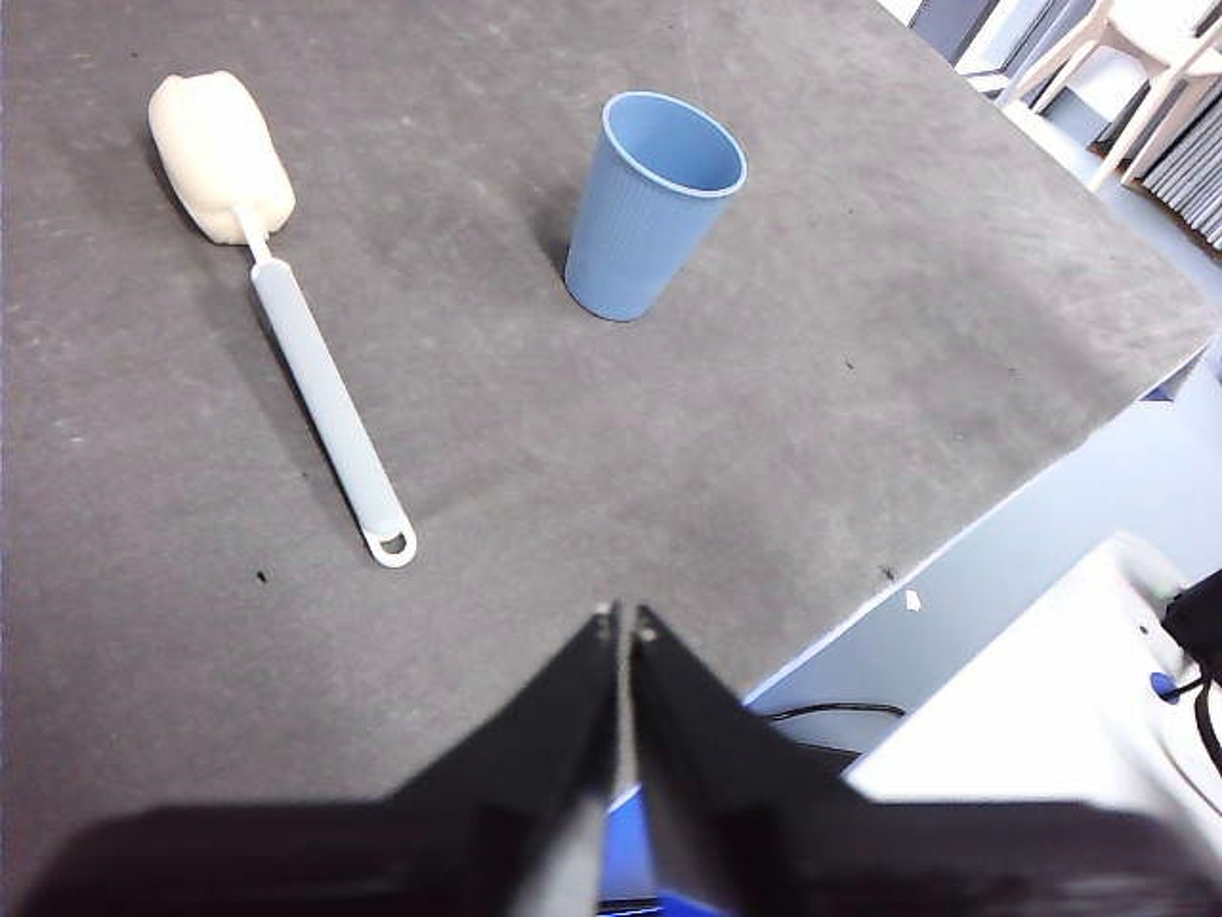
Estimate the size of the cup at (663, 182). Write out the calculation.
Real size ≈ 12.3 cm
Endpoints: (629, 320), (684, 103)
Size in the image = √((684 - 629)² + (320 - 103)²) = 224 px
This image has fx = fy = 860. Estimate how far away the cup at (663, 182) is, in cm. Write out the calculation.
Depth = focal length × real size / size in the image = 860 × 12.3 / 224 = 47.2 cm
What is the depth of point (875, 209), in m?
0.715
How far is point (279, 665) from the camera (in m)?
0.331
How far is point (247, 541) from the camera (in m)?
0.355
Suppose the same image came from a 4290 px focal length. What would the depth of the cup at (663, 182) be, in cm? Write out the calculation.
Depth = focal length × real size / size in the image = 4290 × 12.3 / 224 = 235.6 cm
